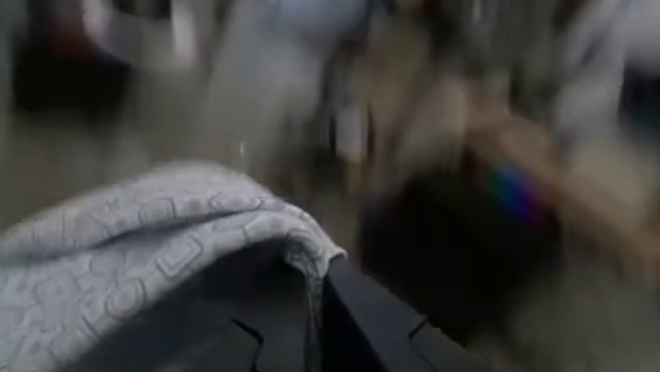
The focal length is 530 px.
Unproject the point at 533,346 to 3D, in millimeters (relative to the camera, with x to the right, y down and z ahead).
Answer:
(809, 649, 2272)

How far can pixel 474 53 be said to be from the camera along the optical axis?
2.524m

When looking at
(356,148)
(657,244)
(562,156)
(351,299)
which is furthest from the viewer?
(356,148)

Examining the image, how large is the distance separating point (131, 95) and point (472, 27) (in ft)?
4.935

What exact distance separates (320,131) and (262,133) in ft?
0.979

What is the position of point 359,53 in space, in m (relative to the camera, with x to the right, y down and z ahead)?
(0.144, -0.697, 2.830)

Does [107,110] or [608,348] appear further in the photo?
[608,348]

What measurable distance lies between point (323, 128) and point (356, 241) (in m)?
0.726

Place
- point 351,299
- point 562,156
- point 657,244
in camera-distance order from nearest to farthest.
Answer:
point 351,299 < point 657,244 < point 562,156

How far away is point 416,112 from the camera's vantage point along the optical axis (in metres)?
2.635

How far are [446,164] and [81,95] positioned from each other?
1444 millimetres

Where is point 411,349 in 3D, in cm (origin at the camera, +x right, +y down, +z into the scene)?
(1.0, 2.0, 6.7)

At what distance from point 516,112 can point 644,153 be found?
495mm

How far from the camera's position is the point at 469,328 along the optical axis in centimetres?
201.3

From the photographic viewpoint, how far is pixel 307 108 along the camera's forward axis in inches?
118.28

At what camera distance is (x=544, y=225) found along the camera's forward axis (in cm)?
199.5

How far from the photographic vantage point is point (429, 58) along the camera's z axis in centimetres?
251.8

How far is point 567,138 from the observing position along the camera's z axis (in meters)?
2.270

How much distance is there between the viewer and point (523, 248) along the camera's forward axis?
1888 mm

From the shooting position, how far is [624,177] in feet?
6.744

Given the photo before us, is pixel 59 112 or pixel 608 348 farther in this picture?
pixel 608 348

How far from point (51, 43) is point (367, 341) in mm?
2072
